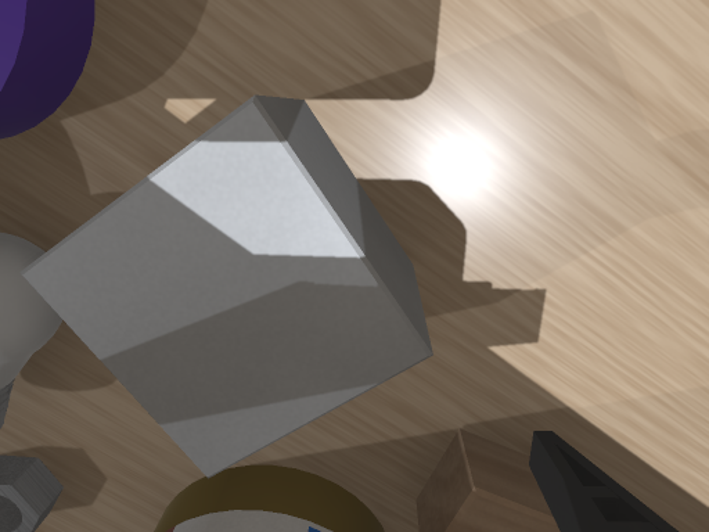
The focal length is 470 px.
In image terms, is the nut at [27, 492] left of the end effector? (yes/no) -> Yes.
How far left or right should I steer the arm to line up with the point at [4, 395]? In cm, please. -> left: 6.1
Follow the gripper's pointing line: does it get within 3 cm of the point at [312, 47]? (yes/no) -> No.
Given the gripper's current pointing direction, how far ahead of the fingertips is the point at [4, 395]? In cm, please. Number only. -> 2.8
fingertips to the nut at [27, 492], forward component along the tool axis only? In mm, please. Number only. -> 34
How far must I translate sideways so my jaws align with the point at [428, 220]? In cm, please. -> right: 3.4
